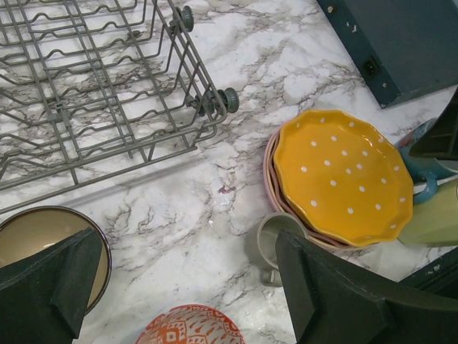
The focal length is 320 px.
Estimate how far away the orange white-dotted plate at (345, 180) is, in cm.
39.6
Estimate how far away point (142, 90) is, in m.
0.432
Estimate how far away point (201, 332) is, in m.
0.313
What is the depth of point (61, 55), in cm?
41.4
